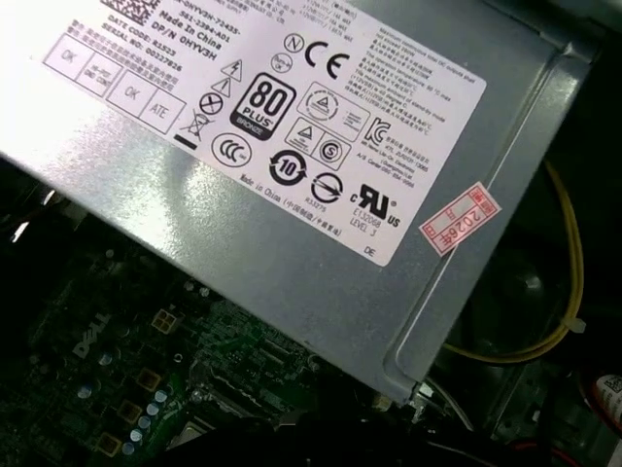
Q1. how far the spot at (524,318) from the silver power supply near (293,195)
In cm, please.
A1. Roughly 21 centimeters in a straight line.

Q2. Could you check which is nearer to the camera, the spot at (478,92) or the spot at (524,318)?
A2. Closer: the spot at (478,92)

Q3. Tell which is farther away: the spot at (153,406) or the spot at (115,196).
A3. My answer is the spot at (153,406).

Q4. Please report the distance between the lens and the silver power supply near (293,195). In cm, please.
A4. It's roughly 7 centimeters from the lens.

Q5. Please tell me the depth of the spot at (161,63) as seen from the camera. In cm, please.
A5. Around 7 centimeters.

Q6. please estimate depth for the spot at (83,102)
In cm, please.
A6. Around 7 centimeters.

